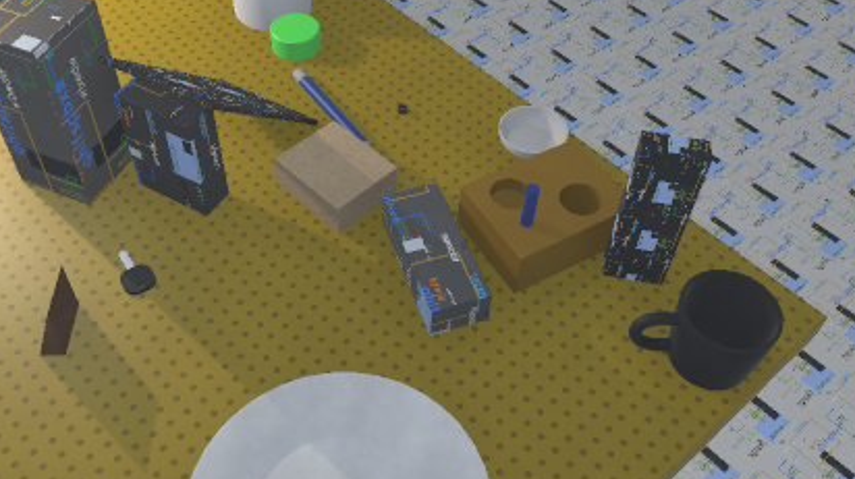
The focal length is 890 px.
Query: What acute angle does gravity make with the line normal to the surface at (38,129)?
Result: 90°
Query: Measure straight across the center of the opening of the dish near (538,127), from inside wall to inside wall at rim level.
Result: 0.06 meters
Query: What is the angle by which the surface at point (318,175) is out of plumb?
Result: 89°
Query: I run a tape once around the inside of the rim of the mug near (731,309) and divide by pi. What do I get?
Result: 0.07 meters
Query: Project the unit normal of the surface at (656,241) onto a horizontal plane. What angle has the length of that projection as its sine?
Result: 90°
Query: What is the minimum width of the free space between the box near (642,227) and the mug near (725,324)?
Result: 0.03 meters
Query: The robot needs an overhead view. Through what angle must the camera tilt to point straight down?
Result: 39°
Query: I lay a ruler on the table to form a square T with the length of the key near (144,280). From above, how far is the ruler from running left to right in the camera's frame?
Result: 37°
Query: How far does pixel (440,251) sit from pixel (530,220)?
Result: 0.07 meters
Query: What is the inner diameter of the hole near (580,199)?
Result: 0.03 meters
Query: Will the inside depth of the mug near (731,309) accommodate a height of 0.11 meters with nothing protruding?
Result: no
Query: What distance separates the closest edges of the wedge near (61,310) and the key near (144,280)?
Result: 0.03 meters
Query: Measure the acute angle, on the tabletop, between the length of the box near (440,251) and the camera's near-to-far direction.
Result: 22°
